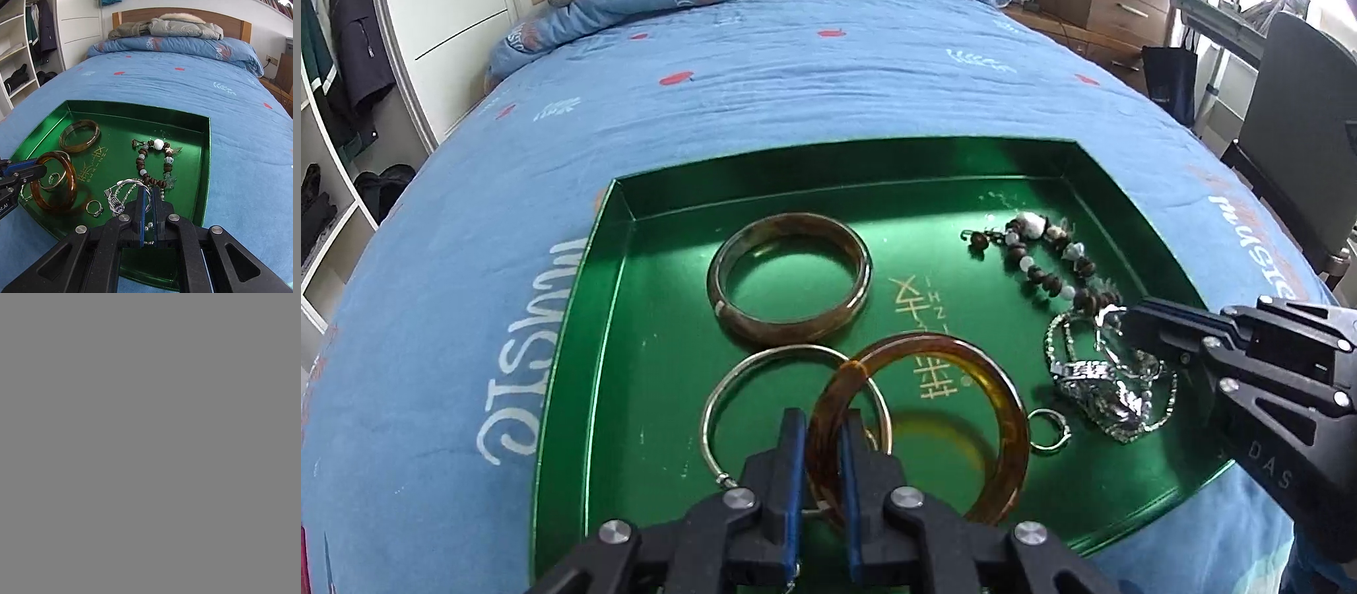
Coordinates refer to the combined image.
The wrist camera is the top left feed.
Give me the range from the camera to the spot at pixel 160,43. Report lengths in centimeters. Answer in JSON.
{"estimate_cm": 86.9}
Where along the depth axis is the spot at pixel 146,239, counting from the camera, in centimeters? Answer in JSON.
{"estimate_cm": 11.5}
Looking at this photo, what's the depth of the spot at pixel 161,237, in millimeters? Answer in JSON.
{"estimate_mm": 62}
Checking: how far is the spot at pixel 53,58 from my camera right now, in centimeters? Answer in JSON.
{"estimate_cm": 103.4}
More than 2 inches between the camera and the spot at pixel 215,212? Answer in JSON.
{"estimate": true}
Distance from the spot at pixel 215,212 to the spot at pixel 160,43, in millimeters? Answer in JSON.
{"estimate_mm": 1154}
